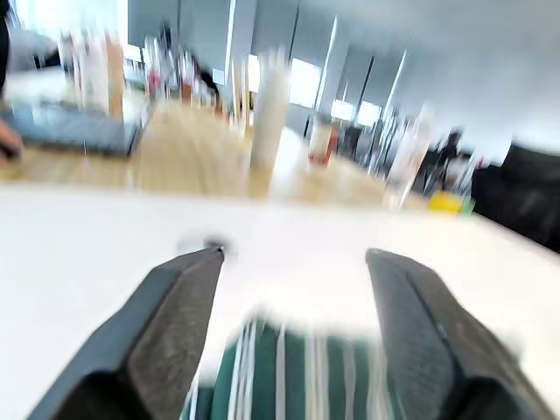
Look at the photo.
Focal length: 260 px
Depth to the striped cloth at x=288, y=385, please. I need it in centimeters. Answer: roughly 14.1 centimeters
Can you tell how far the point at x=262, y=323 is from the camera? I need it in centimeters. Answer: roughly 17.2 centimeters
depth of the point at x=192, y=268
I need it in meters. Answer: roughly 0.074 meters
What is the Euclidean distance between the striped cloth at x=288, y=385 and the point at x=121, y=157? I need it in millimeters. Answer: roughly 384 millimeters
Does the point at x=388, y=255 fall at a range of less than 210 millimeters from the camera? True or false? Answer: true
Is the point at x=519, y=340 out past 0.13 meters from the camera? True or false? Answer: true
